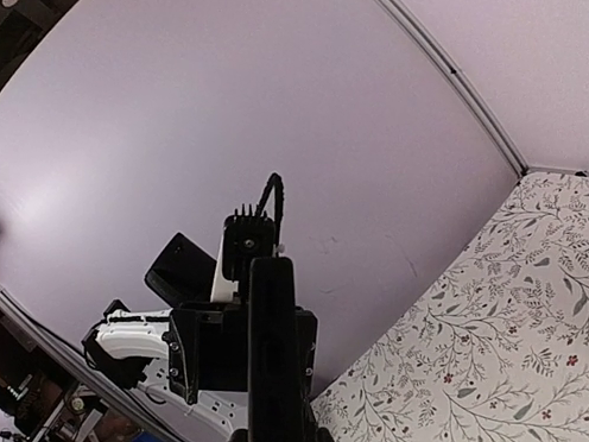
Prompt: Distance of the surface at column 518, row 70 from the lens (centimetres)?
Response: 62.9 cm

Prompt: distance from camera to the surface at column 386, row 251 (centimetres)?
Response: 84.9 cm

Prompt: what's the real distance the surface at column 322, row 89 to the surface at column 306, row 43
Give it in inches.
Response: 3.9 in

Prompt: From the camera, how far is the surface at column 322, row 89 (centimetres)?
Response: 77.4 cm

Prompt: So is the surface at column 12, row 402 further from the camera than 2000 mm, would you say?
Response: yes

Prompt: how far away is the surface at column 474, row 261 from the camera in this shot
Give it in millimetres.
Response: 746 mm

